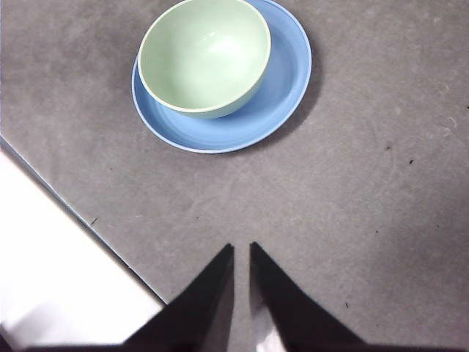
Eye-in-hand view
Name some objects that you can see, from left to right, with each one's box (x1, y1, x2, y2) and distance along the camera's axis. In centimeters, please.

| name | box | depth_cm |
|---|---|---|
| blue plate | [132, 0, 312, 153] | 36.4 |
| light green bowl | [138, 0, 271, 118] | 38.5 |

